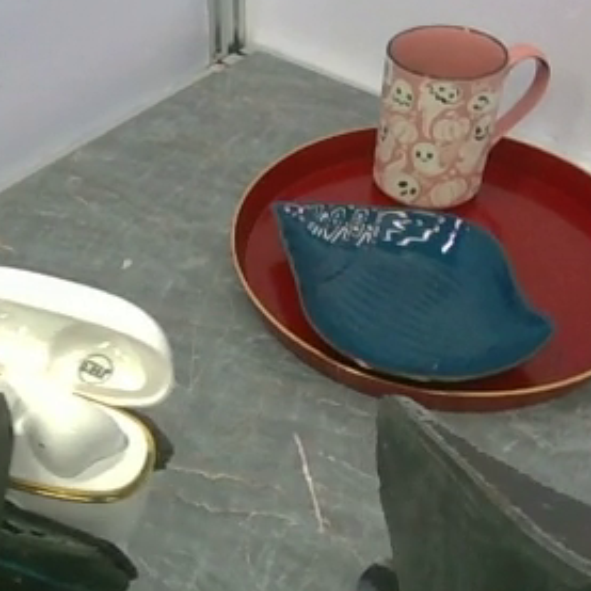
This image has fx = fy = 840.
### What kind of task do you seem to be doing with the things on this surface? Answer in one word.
Tidying

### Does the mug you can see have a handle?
Yes, the mug has a handle.

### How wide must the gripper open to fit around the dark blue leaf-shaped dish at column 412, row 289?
roughly 15.0 cm

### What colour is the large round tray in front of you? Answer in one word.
Red

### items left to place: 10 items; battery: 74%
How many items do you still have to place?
10 items

